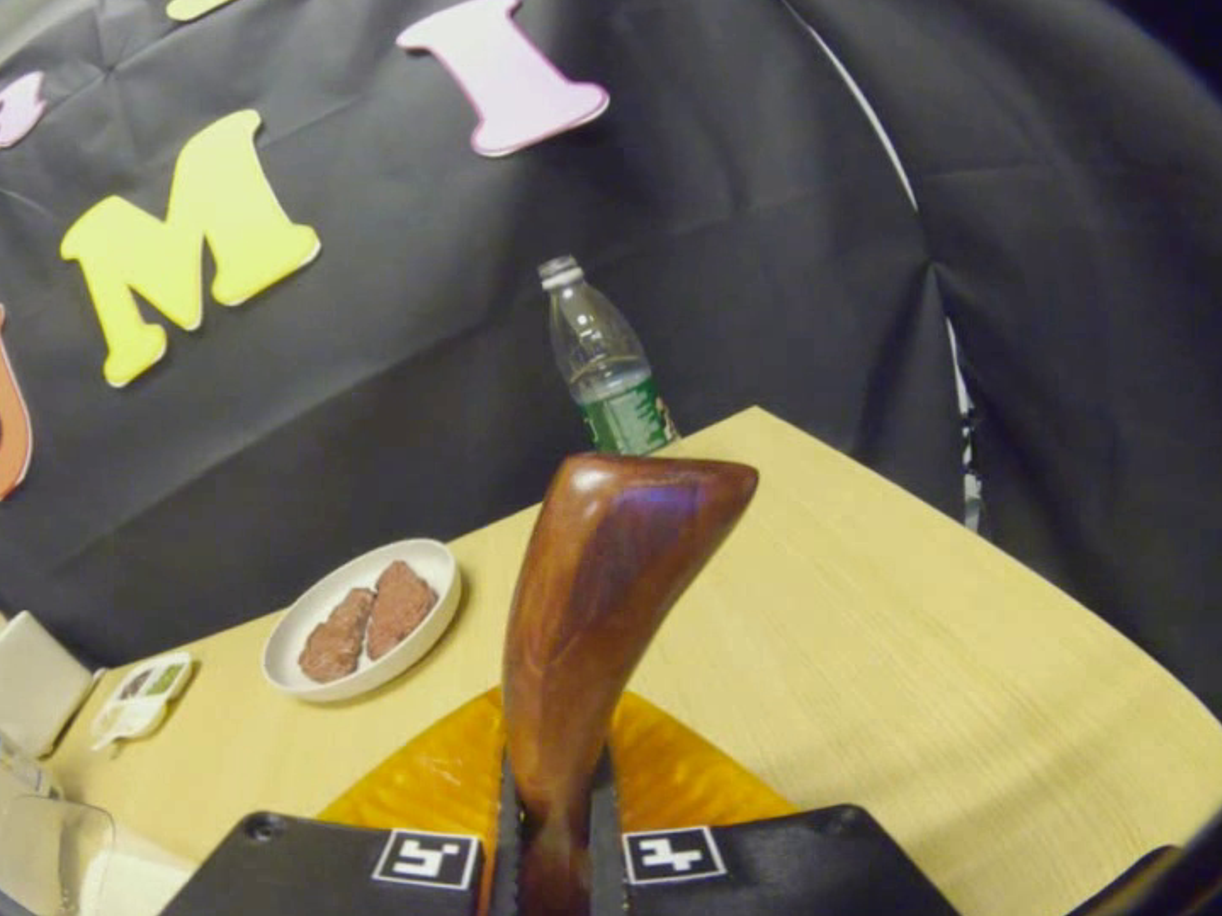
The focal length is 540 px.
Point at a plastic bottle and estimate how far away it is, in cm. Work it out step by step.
Position in the image: (605, 369)
Edges: (561, 374), (639, 340)
Size in the image = √((639 − 561)² + (374 − 340)²) = 85 px
Actual size ≈ 6.2 cm
Depth = focal length × actual size ÷ size in the image = 540 × 6.2 ÷ 85 = 39.4 cm
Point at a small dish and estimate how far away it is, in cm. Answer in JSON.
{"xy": [135, 695], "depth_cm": 45.5}
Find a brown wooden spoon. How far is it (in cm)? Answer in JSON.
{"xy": [595, 616], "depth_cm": 7.6}
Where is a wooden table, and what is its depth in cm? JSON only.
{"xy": [916, 701], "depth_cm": 17.2}
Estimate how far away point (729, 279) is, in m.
0.577
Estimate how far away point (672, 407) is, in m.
0.627
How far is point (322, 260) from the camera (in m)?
0.550
